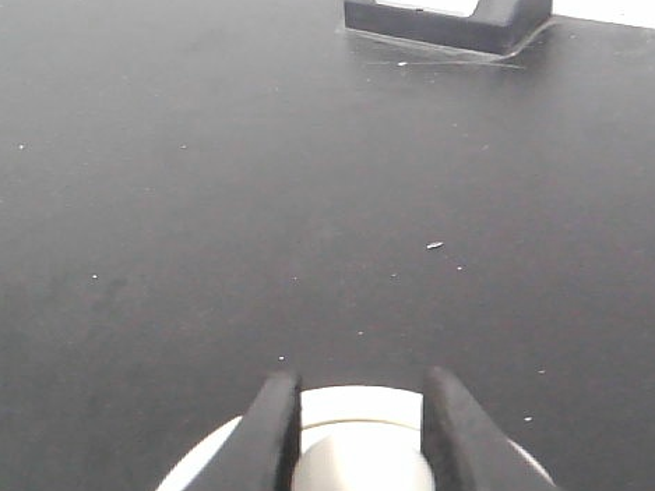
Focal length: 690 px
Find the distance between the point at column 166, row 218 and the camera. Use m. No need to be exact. 0.40 metres
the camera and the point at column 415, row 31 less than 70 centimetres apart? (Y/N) Y
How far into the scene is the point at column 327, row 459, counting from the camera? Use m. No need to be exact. 0.10 metres
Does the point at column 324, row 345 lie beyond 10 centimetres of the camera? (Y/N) Y
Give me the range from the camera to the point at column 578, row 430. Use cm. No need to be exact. 26 centimetres
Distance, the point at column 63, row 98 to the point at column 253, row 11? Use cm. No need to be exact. 20 centimetres
